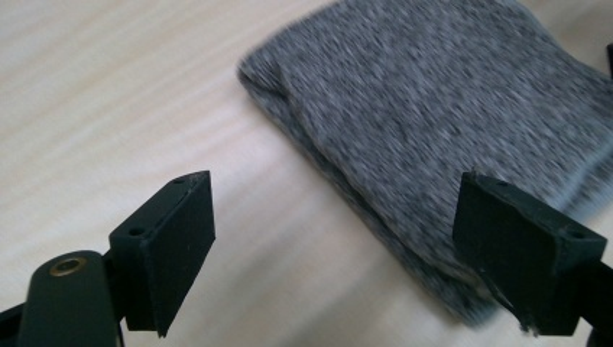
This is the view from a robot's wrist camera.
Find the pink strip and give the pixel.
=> No pink strip visible
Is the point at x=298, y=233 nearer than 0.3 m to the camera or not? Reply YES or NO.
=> YES
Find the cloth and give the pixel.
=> x=433, y=123
